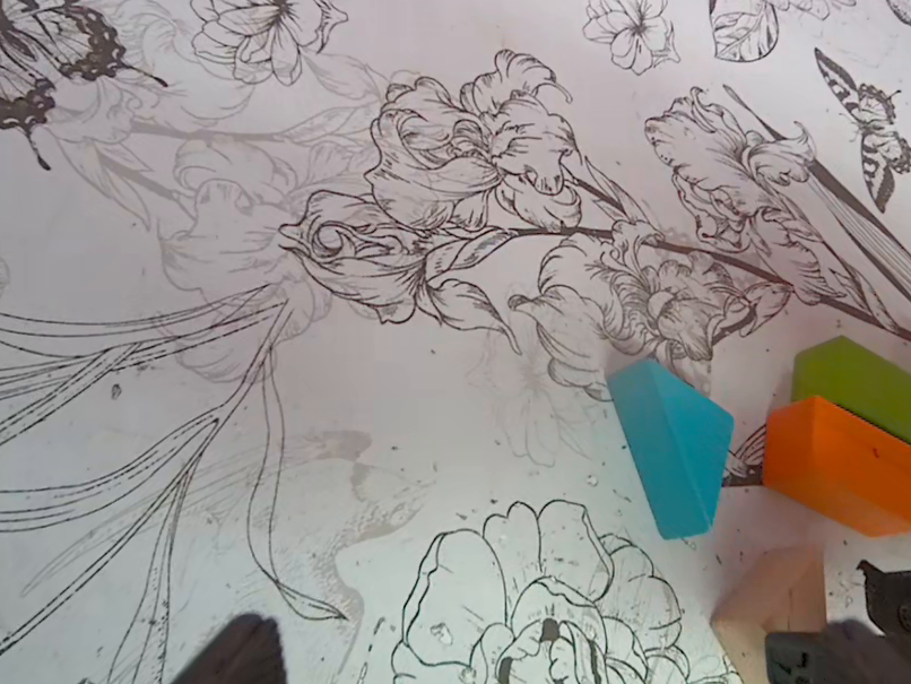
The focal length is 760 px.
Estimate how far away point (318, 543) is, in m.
0.23
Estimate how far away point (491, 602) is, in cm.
24.3
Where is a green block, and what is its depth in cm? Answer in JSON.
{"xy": [888, 397], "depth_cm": 32.2}
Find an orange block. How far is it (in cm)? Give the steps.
Position in the image: (843, 467)
Edge pixels: (825, 514), (871, 424)
Apparent size = √((871 - 825)² + (514 - 424)²) = 101 px
Physical size ≈ 3.9 cm
Distance = focal length · physical size / apparent size = 760 · 3.9 / 101 = 29.3 cm
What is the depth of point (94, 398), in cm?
21.5
